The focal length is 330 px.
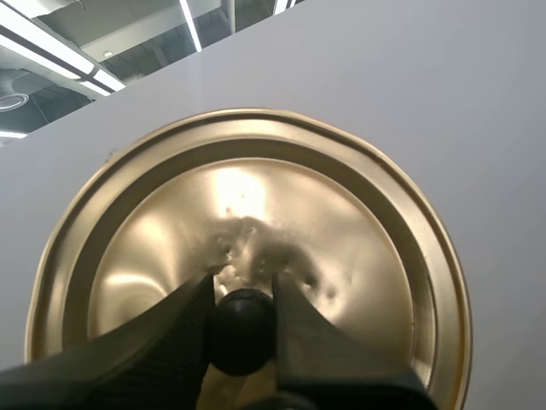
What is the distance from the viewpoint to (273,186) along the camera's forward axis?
0.470ft

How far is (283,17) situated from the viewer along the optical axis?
0.375m

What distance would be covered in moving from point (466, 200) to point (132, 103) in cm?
36.6

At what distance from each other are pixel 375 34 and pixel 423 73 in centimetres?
6.8

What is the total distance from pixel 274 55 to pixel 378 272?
0.301m

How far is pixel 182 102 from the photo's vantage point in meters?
0.370

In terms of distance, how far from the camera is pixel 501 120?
334 millimetres

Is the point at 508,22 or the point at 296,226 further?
the point at 508,22

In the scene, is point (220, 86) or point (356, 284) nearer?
point (356, 284)

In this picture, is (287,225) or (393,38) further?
(393,38)

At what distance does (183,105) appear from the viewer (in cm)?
36.9

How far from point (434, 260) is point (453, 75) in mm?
309

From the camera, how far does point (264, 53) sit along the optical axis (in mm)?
366

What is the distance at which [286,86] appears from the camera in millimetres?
364

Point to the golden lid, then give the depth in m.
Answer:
(350, 222), 0.142 m

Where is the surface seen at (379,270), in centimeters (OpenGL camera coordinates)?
(4.2, -2.9, -14.0)

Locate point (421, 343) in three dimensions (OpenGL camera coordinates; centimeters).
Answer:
(5.8, -5.8, -13.4)

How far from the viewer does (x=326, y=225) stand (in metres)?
0.141
